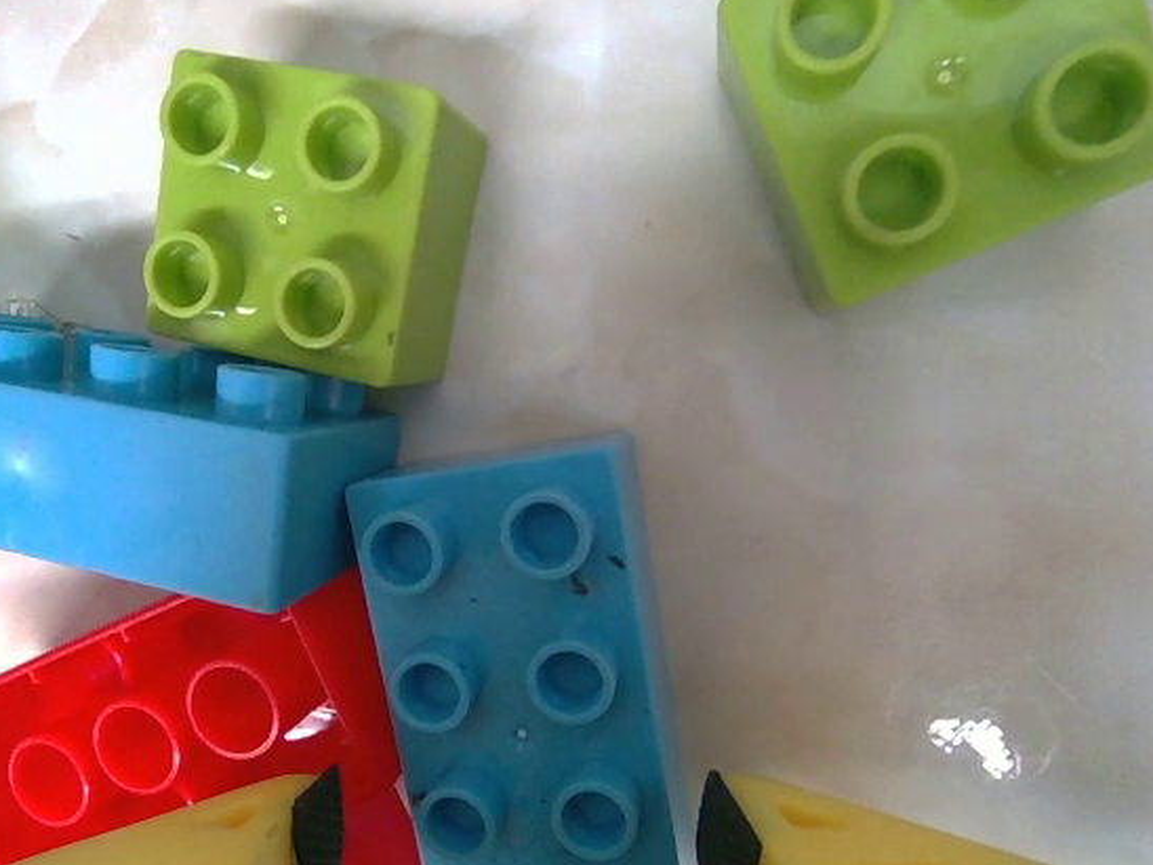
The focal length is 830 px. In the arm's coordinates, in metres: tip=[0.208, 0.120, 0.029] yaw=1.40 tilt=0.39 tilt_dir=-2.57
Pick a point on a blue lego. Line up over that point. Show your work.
Blue lego: pixel (506, 567)
Spot straight below the gripper: (524, 805)
Gap right in the picture ≈ -0.002 m
Gap up in the picture ≈ 0.028 m
Picture right, in the arm's axes = (cos(yaw), sin(yaw)) = (cos(1.40), sin(1.40)) = (0.170, 0.985)
Picture up, in the arm's axes = (-sin(yaw), cos(yaw)) = (-0.985, 0.170)
Move = gap right × picture right + gap up × picture up = -0.002 × (0.170, 0.985) + 0.028 × (-0.985, 0.170) = (-0.028, 0.003) m
Goal = tip + move = (0.208, 0.120) + (-0.028, 0.003) = (0.180, 0.123) m
Distance to move = √((-0.028)² + 0.003²) = 0.028 m
Lined up already (within 0.02 m)? 0.028 ≥ 0.02, so no
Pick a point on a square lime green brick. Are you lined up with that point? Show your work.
Square lime green brick: pixel (318, 190)
Spot straight below the gripper: (524, 805)
Gap right in the picture ≈ -0.023 m
Gap up in the picture ≈ 0.069 m
Picture right, in the arm's axes = (cos(yaw), sin(yaw)) = (cos(1.40), sin(1.40)) = (0.170, 0.985)
Picture up, in the arm's axes = (-sin(yaw), cos(yaw)) = (-0.985, 0.170)
Move = gap right × picture right + gap up × picture up = -0.023 × (0.170, 0.985) + 0.069 × (-0.985, 0.170) = (-0.072, -0.011) m
Goal = tip + move = (0.208, 0.120) + (-0.072, -0.011) = (0.136, 0.109) m
Distance to move = √((-0.072)² + (-0.011)²) = 0.073 m
Lined up (within 0.02 m)? 0.073 ≥ 0.02, so no
